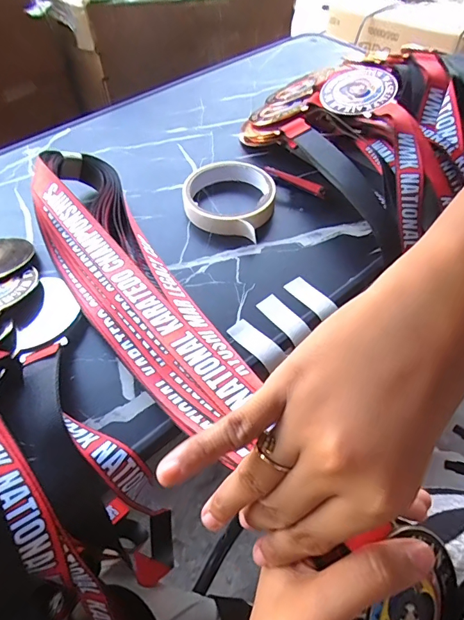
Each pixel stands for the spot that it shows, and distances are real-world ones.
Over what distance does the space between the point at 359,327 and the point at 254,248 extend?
8.59 inches

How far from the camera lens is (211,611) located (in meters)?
0.42

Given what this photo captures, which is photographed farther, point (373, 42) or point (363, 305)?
point (373, 42)

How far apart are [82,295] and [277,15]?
0.75 m

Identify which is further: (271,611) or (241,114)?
(241,114)

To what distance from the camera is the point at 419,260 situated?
172mm

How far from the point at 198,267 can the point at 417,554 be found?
25.9 cm

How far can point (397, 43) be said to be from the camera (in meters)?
1.24

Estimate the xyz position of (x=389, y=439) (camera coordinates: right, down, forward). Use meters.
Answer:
(0.059, 0.049, 0.158)

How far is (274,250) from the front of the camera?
37.7cm

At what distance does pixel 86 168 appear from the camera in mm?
422

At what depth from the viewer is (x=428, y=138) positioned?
1.282 ft

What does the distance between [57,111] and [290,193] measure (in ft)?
1.53

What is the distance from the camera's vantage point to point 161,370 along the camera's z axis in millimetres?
281

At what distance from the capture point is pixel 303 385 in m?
0.17

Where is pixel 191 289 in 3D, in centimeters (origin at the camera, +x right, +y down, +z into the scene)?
(-3.3, -1.7, 35.0)

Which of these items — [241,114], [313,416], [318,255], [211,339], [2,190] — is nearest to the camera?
[313,416]

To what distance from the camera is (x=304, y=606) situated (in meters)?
0.17

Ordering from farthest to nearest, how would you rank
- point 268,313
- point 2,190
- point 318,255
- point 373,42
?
1. point 373,42
2. point 2,190
3. point 318,255
4. point 268,313

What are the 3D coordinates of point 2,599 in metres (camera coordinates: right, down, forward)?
(-0.123, 0.155, 0.225)

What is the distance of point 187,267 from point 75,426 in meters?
0.16

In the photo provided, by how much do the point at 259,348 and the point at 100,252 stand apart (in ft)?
0.47

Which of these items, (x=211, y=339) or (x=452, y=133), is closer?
(x=211, y=339)
